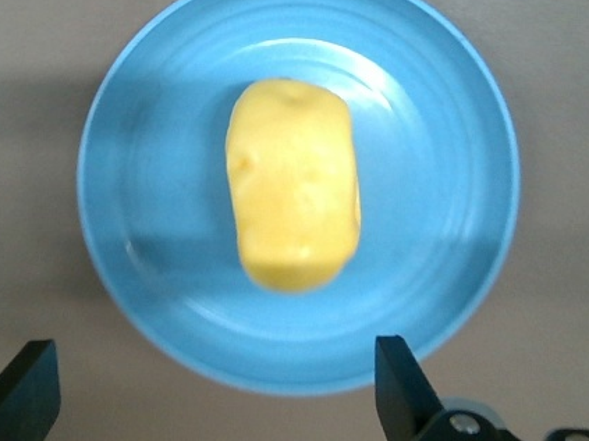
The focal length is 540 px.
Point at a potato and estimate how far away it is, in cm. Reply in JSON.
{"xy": [295, 181], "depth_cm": 21.2}
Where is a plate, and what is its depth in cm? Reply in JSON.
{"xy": [138, 223], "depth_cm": 25.8}
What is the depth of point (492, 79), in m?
0.23
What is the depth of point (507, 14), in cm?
24.5
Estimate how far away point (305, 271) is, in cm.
22.2
